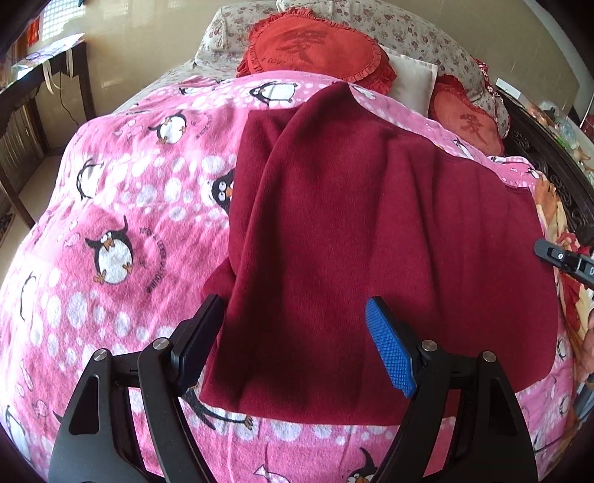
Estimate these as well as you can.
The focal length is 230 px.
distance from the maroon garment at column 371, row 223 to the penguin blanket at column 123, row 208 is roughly 19.4 centimeters
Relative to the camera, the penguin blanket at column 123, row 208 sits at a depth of 15.2 centimeters.
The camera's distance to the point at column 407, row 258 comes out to 12.9 centimeters.
